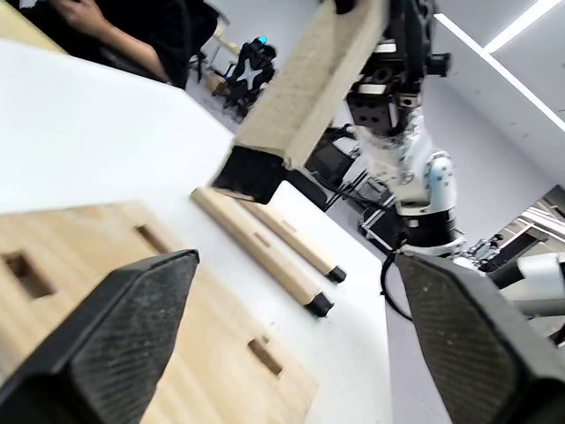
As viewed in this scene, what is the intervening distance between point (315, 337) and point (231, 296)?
0.128 metres

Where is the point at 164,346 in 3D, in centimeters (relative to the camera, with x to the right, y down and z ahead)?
(-3.5, 3.2, 7.6)

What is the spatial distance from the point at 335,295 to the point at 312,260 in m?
0.067

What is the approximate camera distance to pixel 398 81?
0.228 metres

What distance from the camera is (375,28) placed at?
0.630 feet

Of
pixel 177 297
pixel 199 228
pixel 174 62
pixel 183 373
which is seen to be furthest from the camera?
pixel 174 62

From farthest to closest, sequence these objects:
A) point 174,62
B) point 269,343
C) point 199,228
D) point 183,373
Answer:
point 174,62, point 199,228, point 269,343, point 183,373

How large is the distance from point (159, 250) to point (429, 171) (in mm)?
297

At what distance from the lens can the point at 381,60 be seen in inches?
8.88

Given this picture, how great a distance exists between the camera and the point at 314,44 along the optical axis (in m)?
0.190

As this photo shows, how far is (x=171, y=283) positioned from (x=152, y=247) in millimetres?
178

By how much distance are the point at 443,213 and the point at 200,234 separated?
300 mm

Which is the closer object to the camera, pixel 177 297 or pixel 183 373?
pixel 177 297

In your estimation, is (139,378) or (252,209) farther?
(252,209)

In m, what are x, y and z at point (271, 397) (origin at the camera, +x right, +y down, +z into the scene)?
(-0.014, 0.125, 0.203)

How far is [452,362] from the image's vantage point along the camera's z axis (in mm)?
64

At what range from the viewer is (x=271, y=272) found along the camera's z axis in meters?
0.353

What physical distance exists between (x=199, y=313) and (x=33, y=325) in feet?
0.327

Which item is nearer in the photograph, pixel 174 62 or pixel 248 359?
pixel 248 359

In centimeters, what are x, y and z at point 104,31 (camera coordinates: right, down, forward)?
(-54.3, -58.6, 77.6)

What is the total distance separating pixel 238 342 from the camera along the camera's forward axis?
0.220 metres

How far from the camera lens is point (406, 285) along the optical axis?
0.089 meters

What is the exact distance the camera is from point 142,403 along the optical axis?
0.065 meters
